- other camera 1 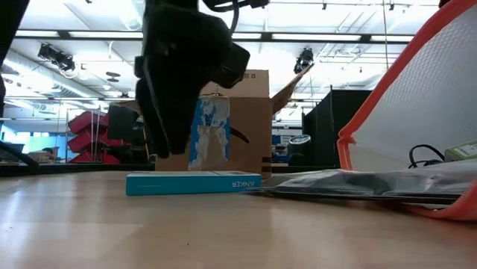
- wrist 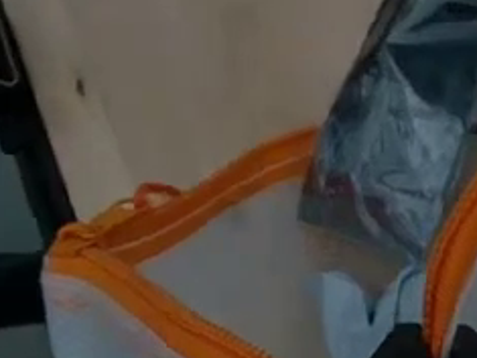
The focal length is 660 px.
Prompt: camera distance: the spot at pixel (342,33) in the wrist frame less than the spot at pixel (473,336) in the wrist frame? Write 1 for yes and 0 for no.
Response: 0

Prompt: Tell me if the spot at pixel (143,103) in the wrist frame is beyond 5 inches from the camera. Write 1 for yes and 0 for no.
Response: 1

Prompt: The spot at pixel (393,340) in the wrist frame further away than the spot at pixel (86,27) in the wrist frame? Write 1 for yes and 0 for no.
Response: 0

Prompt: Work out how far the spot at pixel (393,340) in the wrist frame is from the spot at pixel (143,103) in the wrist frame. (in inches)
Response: 9.3 inches.

